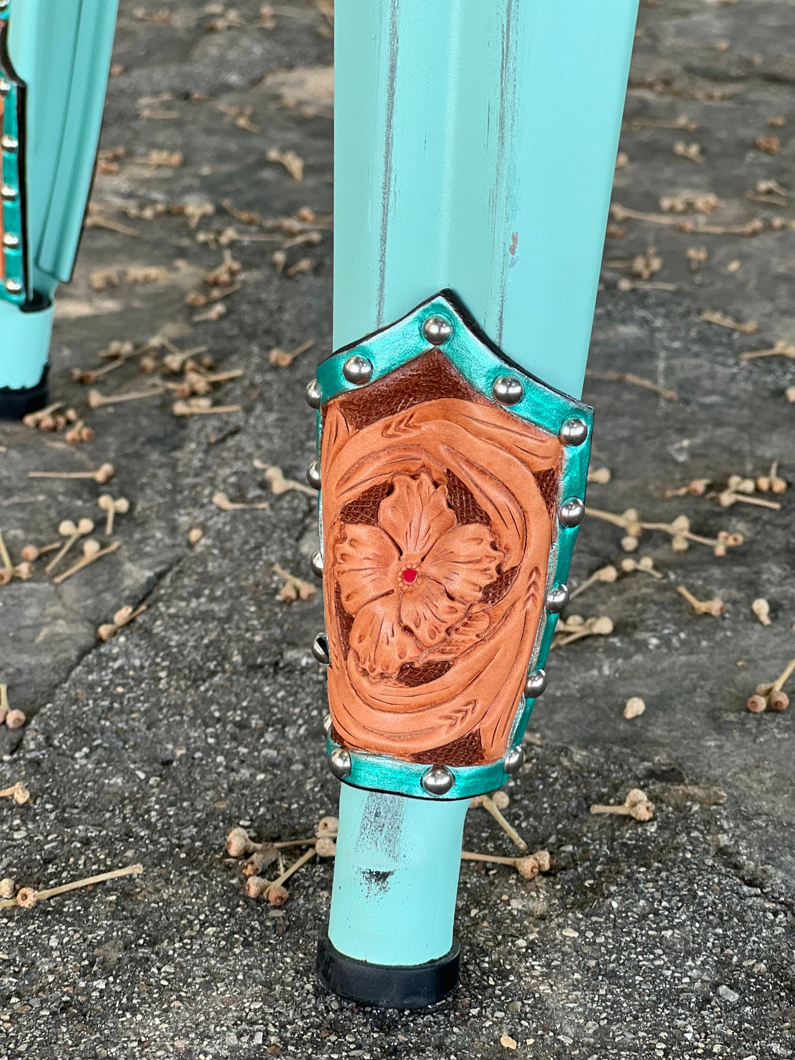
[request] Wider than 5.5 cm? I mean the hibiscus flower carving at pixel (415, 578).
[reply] no
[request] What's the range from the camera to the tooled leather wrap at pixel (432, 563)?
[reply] 39.3 cm
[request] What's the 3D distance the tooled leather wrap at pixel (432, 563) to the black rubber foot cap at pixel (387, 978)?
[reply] 10.8 cm
